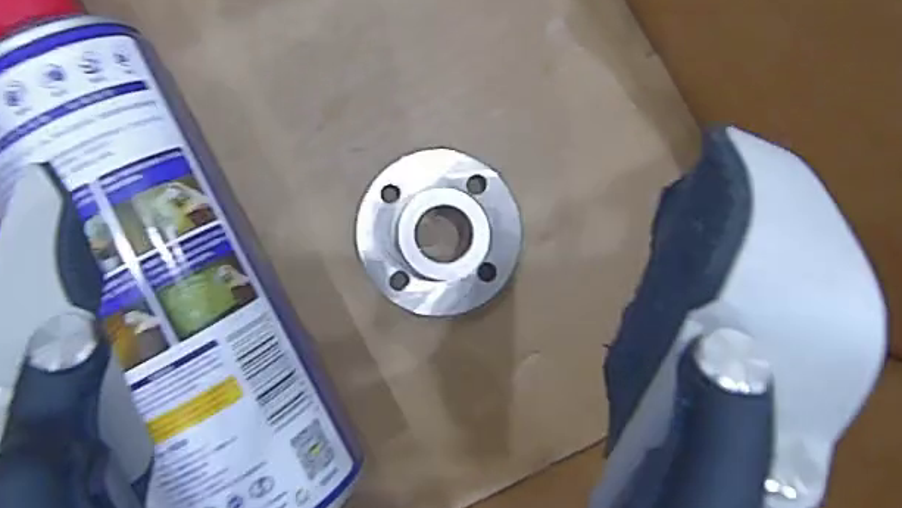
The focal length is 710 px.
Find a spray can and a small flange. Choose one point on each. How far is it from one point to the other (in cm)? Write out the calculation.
Spray can: at (64, 96), depth ≈ 19.0 cm
Small flange: at (437, 228), depth ≈ 24.6 cm
Gap in the image plane ≈ 11.4 cm
Depth gap = 24.6 - 19.0 = 5.6 cm
Total distance = √(gap in the image plane² + depth gap²) = √(11.4² + 5.6²) = 12.7 cm
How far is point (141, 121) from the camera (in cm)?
19.7
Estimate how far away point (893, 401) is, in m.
0.174
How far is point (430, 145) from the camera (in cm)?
24.8
